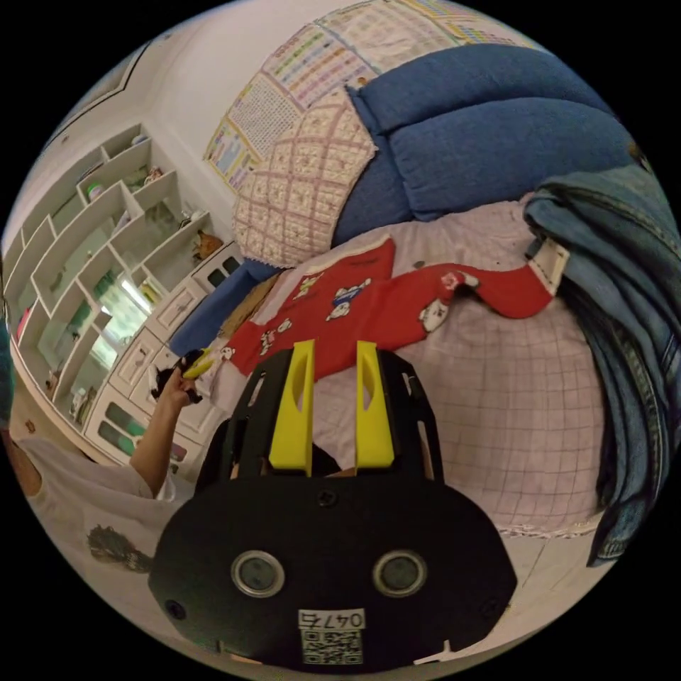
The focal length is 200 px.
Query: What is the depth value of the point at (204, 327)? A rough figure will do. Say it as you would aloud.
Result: two hundred two centimetres
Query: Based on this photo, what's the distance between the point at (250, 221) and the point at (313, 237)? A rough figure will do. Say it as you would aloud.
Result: ninety-two centimetres
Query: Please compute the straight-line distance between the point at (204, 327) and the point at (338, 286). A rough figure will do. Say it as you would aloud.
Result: one hundred ninety-one centimetres
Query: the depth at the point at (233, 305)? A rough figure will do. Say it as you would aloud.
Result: two hundred twenty centimetres
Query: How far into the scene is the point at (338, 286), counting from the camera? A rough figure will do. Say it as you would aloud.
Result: ninety-eight centimetres
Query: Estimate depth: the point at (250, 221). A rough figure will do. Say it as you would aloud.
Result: one hundred seventy-two centimetres
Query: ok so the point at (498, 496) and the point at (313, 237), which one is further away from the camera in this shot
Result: the point at (313, 237)
